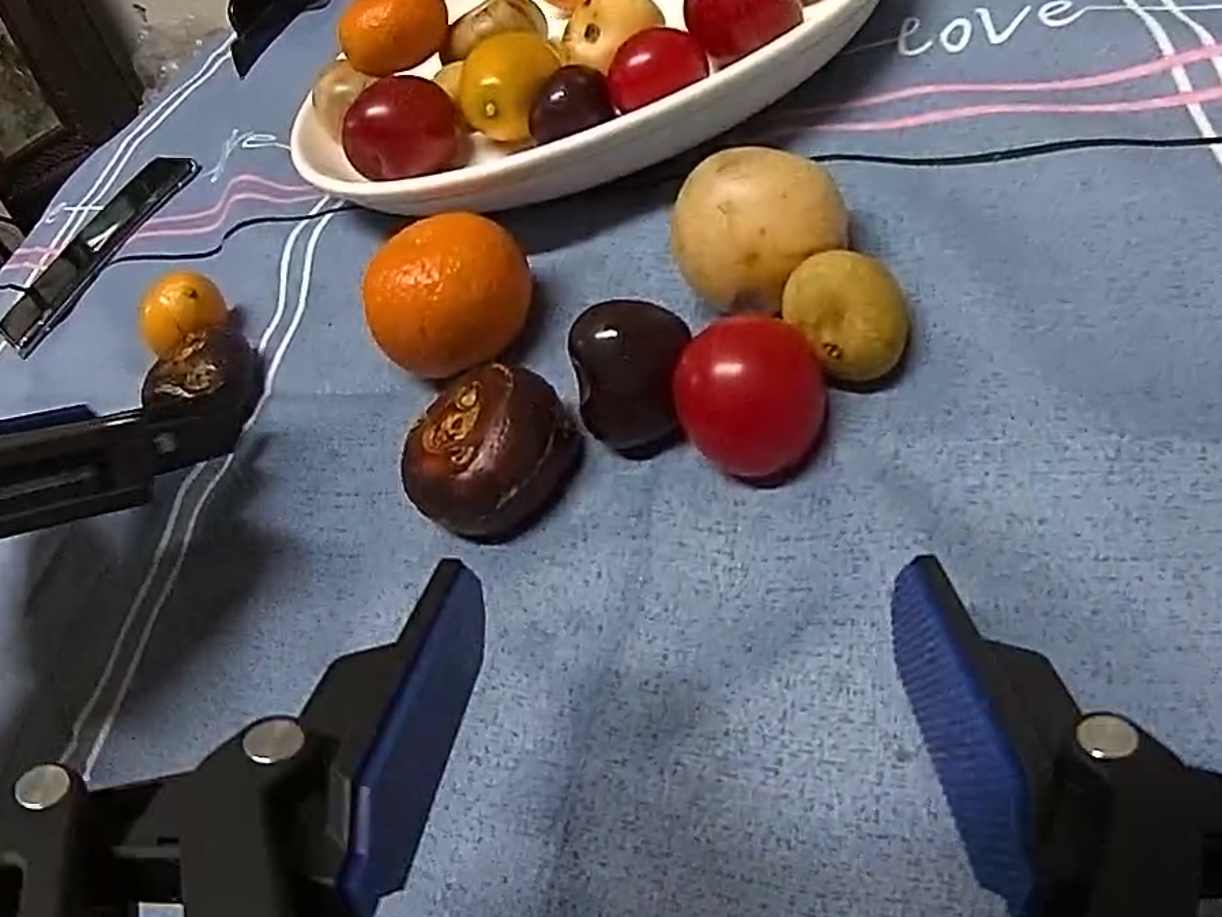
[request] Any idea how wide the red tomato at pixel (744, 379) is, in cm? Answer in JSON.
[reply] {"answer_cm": 3.0}
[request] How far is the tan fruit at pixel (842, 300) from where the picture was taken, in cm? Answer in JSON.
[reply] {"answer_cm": 16.8}
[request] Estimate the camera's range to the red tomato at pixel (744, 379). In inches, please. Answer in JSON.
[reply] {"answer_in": 6.2}
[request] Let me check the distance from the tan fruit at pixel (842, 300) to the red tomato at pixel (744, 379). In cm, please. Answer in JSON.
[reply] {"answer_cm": 2.8}
